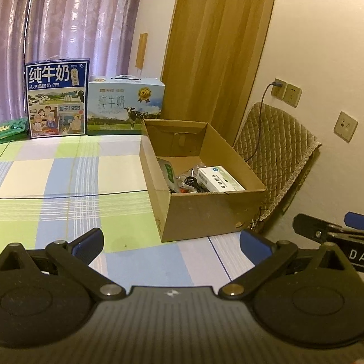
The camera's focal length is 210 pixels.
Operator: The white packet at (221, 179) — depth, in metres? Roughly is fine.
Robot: roughly 0.49 m
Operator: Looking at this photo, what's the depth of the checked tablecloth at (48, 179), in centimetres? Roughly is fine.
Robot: roughly 48 cm
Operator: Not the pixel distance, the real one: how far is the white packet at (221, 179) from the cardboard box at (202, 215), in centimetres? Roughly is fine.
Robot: roughly 13 cm
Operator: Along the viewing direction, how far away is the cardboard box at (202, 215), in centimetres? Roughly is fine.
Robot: roughly 39 cm
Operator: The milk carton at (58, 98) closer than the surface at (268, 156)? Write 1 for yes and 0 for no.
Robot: 1
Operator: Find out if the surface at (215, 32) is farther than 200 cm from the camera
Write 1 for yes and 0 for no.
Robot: 0
